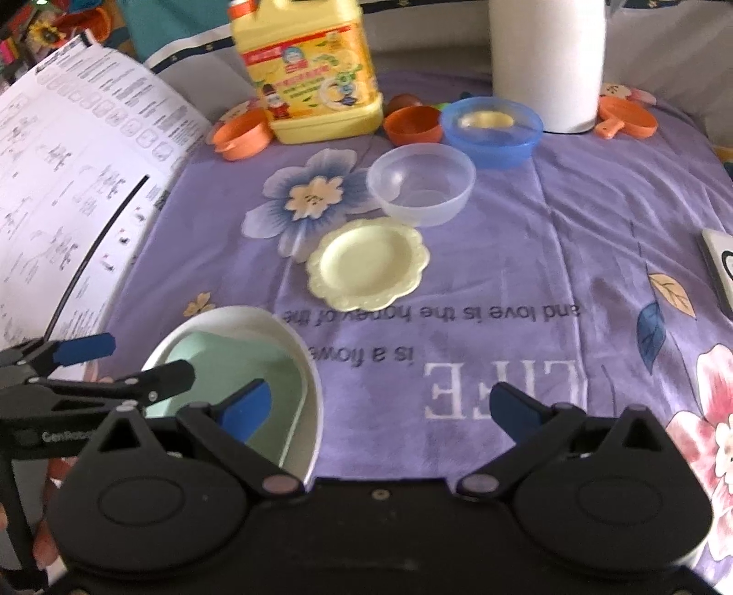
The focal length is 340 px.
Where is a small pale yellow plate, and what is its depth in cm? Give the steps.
Position in the image: (367, 263)
Edges: (307, 269), (428, 260)
Apparent size = √((428 − 307)² + (269 − 260)²) = 121 px
Actual size ≈ 10.1 cm
Distance from the camera = focal length × actual size ÷ apparent size = 340 × 10.1 ÷ 121 = 28.4 cm
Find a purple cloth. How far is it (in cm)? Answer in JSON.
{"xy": [538, 292], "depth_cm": 23.7}
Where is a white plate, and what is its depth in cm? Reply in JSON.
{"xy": [232, 321], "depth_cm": 25.9}
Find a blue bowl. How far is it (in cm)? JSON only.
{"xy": [492, 147], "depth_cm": 27.4}
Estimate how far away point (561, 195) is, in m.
0.28
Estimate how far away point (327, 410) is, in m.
0.22
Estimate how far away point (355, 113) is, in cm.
36.5
